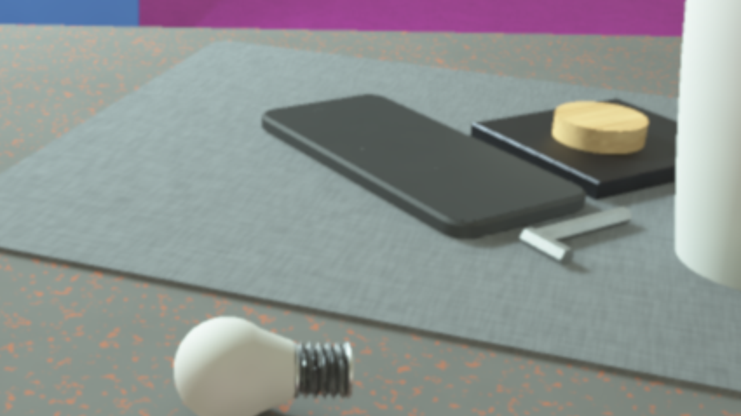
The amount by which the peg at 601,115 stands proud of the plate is 1.1 cm.
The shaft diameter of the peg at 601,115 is 4.4 cm.
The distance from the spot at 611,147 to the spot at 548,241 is 10.9 cm.
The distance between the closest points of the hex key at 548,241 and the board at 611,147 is 2.0 cm.
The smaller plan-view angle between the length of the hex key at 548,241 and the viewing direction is 52°.
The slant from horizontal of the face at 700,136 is 82°.
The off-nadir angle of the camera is 67°.
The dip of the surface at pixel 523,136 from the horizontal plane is 1°.
